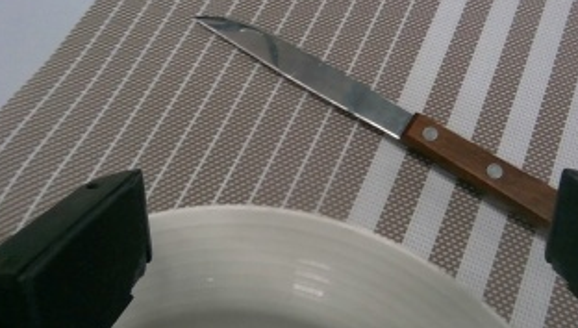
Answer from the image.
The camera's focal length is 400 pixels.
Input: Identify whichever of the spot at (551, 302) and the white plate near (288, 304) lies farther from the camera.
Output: The spot at (551, 302).
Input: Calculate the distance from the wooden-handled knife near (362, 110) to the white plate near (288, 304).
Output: 3.3 in.
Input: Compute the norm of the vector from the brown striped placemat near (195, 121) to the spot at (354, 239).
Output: 3.5 in.
